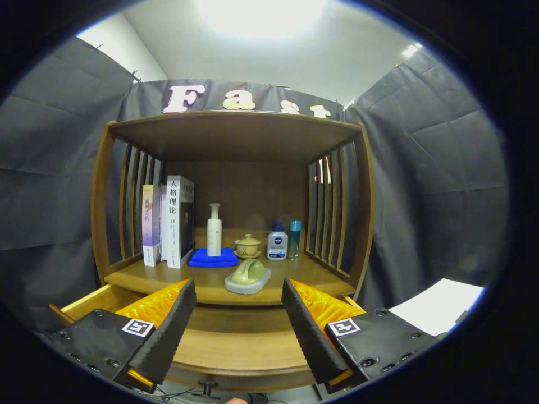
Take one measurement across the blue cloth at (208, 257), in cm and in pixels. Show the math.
Actual size ≈ 12.5 cm
Edges: (190, 258), (236, 256)
Size in pixels = √((236 − 190)² + (258 − 256)²) = 46 px
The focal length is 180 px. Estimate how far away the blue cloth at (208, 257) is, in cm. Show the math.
Depth = focal length × actual size / size in pixels = 180 × 12.5 / 46 = 48.9 cm
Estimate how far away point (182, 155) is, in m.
0.543
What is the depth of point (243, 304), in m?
0.289
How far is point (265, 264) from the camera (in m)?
0.508
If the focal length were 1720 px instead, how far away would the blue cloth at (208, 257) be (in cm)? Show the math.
Depth = focal length × actual size / size in pixels = 1720 × 12.5 / 46 = 467.4 cm
